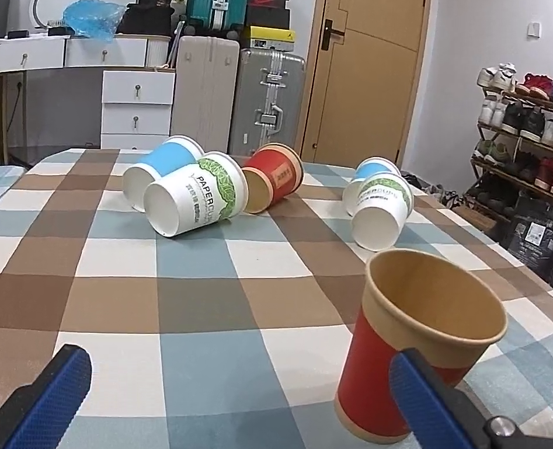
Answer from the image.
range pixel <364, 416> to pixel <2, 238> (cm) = 33.3
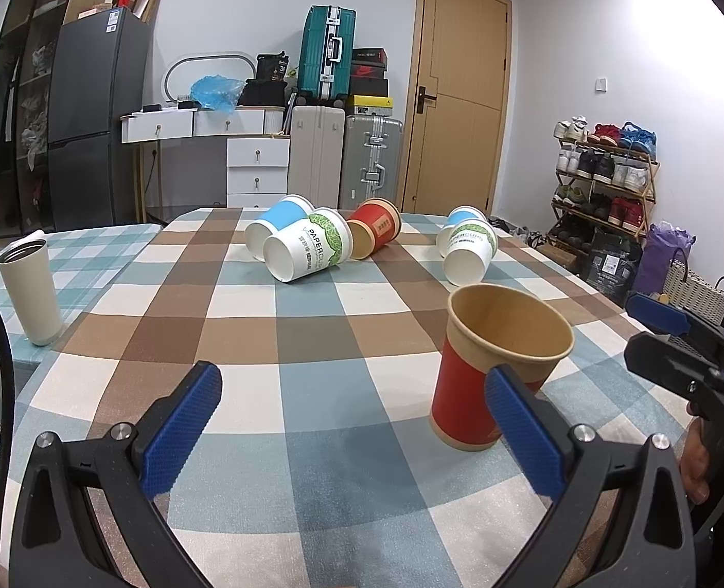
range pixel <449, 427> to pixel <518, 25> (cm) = 359.1
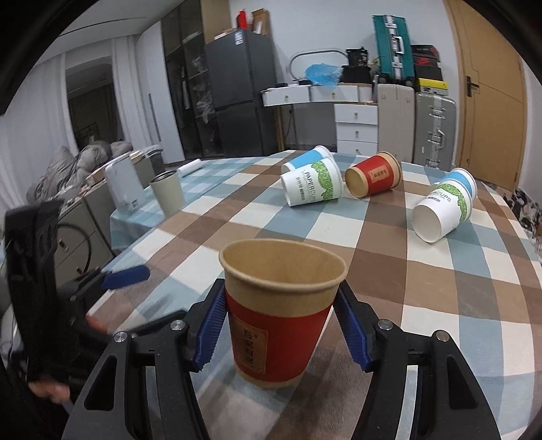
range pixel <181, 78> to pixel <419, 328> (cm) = 306.7
